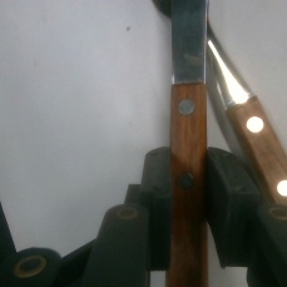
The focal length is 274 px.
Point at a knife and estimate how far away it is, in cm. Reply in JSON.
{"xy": [187, 126], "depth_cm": 8.4}
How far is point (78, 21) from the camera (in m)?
0.127
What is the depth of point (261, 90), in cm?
12.0
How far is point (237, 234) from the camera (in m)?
0.070
